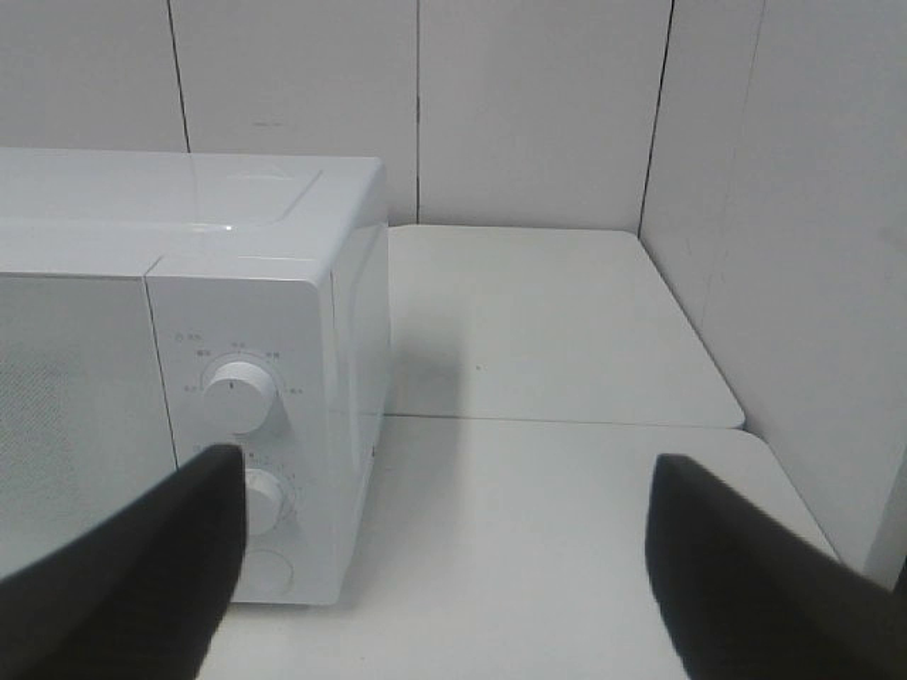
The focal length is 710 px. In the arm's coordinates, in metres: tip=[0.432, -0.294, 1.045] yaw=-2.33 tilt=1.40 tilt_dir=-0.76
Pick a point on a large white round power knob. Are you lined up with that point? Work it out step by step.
Large white round power knob: at (241, 390)
Going straight down, the gripper lands: below the image
Offset right in the image ≈ -0.106 m
Offset up in the image ≈ 0.225 m
Image right, in the arm's axes = (cos(yaw), sin(yaw)) = (cos(-2.33), sin(-2.33)) = (-0.688, -0.725)
Image up, in the arm's axes = (-sin(yaw), cos(yaw)) = (0.725, -0.688)
Move = offset right × image right + offset up × image up = -0.106 × (-0.688, -0.725) + 0.225 × (0.725, -0.688) = (0.236, -0.078) m
New position = tip + move = (0.432, -0.294) + (0.236, -0.078) = (0.668, -0.372) m
Distance to move = √(0.236² + (-0.078)²) = 0.249 m
Lined up (within 0.02 m)? 0.249 ≥ 0.02, so no
